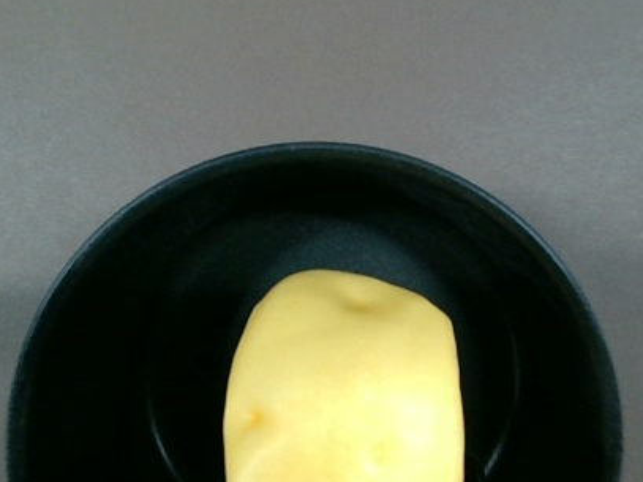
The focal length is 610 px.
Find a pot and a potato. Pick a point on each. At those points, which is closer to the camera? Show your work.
Pot: at (76, 357), depth: about 18.1 cm
Potato: at (345, 427), depth: about 12.7 cm
Comparison: 12.7 < 18.1
Closer: potato
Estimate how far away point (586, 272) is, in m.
0.253
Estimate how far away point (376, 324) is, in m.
0.140
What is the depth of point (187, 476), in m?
0.220
